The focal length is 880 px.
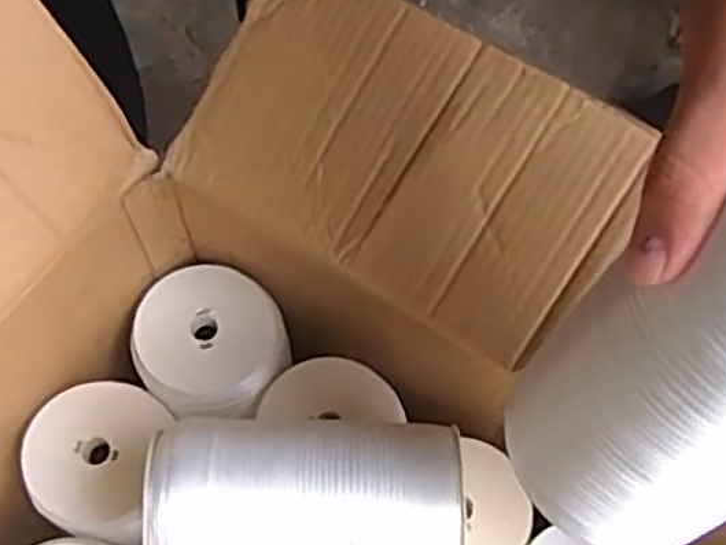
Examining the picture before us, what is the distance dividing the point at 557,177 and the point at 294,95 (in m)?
0.139

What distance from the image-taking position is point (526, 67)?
1.423ft

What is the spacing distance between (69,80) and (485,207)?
0.670ft

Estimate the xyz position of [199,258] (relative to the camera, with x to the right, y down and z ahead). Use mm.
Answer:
(-102, -7, 552)

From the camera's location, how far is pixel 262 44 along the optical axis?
1.530 ft

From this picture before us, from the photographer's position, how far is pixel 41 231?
434 millimetres

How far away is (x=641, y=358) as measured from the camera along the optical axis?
0.267m

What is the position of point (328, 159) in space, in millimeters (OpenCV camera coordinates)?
(-17, -55, 451)

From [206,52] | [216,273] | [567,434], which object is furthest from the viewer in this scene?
[206,52]

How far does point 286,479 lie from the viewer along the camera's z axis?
40.1 cm

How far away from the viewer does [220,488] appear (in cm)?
39.8

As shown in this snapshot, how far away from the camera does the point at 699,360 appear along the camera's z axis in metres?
0.250

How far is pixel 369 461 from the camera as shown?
0.407 metres

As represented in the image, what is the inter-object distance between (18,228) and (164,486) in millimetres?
143

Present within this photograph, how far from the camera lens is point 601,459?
0.949ft

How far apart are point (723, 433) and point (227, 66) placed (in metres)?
0.315

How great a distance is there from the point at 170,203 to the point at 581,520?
29.3 cm

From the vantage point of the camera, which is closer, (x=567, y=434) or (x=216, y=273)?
(x=567, y=434)

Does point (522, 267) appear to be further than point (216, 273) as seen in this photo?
No

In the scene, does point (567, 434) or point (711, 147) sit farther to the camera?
point (567, 434)

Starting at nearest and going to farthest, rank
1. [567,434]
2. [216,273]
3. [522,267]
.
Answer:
[567,434], [522,267], [216,273]

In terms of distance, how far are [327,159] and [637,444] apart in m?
0.232

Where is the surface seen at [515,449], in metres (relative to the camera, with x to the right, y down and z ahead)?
(0.057, 0.067, 0.325)
